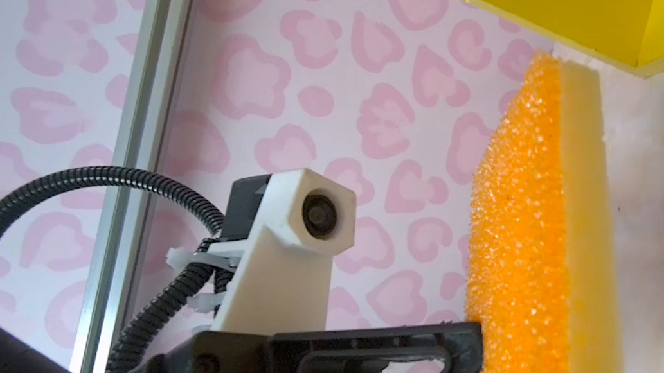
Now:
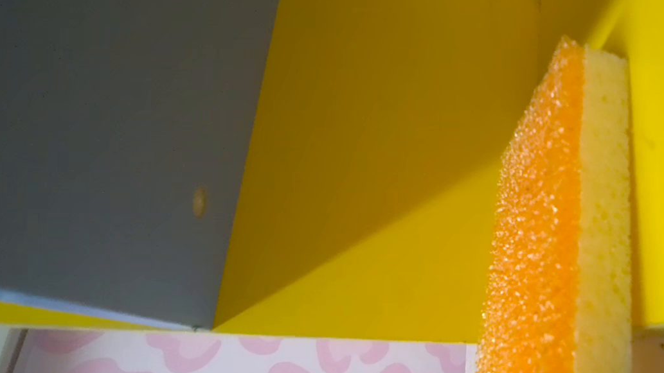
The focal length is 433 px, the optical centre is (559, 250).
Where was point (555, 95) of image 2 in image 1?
moved
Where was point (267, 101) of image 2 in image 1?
out of view
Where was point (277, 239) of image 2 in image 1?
out of view
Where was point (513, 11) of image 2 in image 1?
out of view
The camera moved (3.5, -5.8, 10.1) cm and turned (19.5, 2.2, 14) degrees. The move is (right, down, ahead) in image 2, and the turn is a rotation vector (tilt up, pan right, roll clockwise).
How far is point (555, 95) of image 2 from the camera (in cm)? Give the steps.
Match in image 1: it moved, so can't triangulate
Depth ~ 12.2 cm
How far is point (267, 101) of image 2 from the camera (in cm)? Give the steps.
Match in image 1: out of view, so can't triangulate
Depth ~ 17.7 cm
